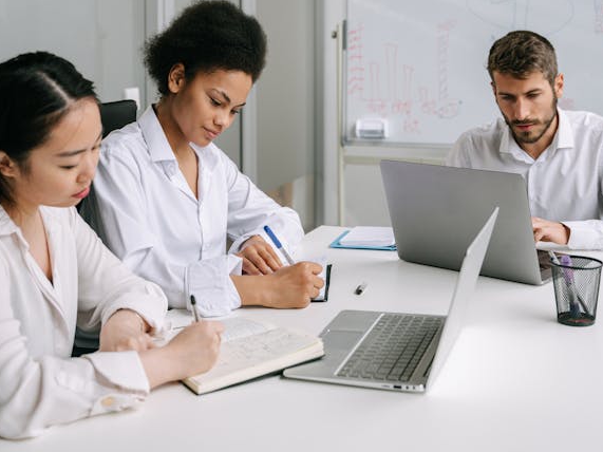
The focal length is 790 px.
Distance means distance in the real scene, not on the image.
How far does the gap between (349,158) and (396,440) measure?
294 cm

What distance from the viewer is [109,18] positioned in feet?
8.72

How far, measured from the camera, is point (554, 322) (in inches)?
55.7

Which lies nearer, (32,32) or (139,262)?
(139,262)

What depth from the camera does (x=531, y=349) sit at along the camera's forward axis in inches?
50.4

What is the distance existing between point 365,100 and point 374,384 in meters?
2.74

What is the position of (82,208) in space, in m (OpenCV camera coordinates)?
(-0.46, -0.04, 1.66)

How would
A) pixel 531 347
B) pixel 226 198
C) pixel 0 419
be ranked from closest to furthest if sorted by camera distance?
pixel 0 419, pixel 531 347, pixel 226 198

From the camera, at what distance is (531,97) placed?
2.20m

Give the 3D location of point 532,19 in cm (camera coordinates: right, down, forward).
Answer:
(98, -87, 338)

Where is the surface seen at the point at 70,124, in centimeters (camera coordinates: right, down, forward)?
(-34, -15, 113)

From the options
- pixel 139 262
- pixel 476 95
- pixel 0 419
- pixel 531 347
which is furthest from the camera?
pixel 476 95

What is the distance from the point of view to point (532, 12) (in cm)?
338

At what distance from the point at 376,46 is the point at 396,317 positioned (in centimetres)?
244

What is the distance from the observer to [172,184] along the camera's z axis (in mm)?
1756

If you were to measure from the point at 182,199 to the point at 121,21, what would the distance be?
1.23 metres

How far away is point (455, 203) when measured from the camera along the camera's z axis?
1.65 m

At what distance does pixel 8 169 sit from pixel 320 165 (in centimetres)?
291

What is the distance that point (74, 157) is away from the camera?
3.77 ft

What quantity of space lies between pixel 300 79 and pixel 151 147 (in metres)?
2.40

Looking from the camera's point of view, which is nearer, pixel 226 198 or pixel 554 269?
pixel 554 269

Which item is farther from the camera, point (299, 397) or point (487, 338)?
point (487, 338)

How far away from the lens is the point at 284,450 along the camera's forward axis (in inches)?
35.6
